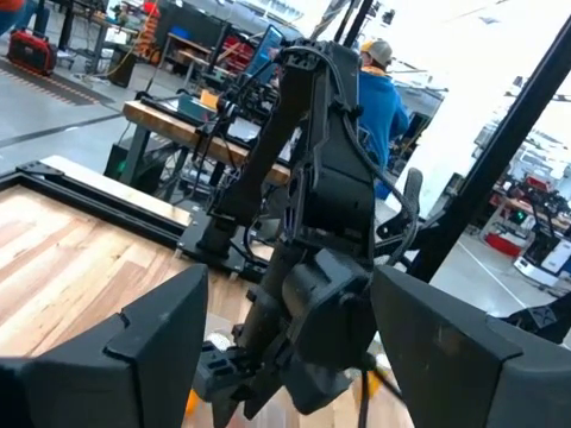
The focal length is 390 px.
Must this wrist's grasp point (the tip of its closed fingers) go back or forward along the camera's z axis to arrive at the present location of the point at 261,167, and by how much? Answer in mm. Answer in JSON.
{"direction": "forward", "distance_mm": 505}

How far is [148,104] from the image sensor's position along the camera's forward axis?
1.740 meters

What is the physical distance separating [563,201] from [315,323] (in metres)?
5.724

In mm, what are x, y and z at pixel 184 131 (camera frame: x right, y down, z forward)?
(-437, -358, 1646)

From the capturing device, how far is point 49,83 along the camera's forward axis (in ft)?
14.762

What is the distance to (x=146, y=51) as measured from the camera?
5072 millimetres

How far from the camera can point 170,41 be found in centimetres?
502.7

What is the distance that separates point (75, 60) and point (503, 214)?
245.95 inches

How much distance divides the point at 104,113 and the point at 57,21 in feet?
5.694

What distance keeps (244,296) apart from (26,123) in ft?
11.361

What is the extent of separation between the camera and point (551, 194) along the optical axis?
4944 mm

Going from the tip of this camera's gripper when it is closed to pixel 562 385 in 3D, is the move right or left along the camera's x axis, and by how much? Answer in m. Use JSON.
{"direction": "right", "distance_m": 0.031}

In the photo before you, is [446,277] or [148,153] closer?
[148,153]

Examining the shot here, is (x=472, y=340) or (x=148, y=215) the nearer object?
(x=472, y=340)

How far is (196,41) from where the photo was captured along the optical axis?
16.438ft

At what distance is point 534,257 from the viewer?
5063mm

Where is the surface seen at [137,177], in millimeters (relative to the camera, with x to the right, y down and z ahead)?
(-753, -184, 1910)

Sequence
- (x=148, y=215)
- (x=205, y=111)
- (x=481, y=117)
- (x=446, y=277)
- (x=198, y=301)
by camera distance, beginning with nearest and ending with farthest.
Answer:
(x=198, y=301)
(x=148, y=215)
(x=205, y=111)
(x=446, y=277)
(x=481, y=117)

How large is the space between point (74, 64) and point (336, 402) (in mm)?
5974

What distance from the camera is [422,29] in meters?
5.047

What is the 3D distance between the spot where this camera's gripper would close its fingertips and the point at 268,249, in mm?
673

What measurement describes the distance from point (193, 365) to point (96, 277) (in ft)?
1.704

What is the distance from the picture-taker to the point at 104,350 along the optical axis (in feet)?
0.195

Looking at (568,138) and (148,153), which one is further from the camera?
(568,138)

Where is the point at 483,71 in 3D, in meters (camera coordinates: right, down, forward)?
(2.331, -1.681, 4.685)

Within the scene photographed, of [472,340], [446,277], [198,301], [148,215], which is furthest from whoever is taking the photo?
[446,277]

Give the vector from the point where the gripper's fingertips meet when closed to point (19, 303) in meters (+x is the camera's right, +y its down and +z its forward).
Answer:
(-0.320, 0.087, 0.326)
